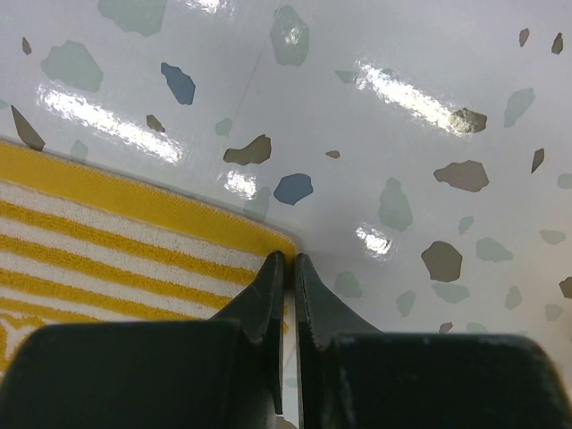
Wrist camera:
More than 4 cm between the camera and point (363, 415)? No.
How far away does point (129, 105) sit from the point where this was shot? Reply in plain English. The estimated depth of point (129, 105) from the camera is 13.0 cm.
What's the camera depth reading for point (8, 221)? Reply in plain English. Along the camera's viewing axis, point (8, 221) is 14.7 cm out.
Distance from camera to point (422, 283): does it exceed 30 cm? No.
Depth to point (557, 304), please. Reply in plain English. Looking through the camera, point (557, 304) is about 15.5 cm away.
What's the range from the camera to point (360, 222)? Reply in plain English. Point (360, 222) appears at a camera distance of 14.4 cm.
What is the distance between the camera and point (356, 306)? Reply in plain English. The depth at point (356, 306) is 16.0 cm.
